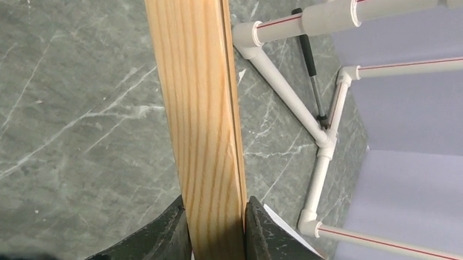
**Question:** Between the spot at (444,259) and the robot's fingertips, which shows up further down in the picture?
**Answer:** the spot at (444,259)

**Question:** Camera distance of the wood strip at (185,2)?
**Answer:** around 94 mm

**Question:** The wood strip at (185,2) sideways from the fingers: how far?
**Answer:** 8 mm left

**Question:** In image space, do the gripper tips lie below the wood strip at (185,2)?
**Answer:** yes

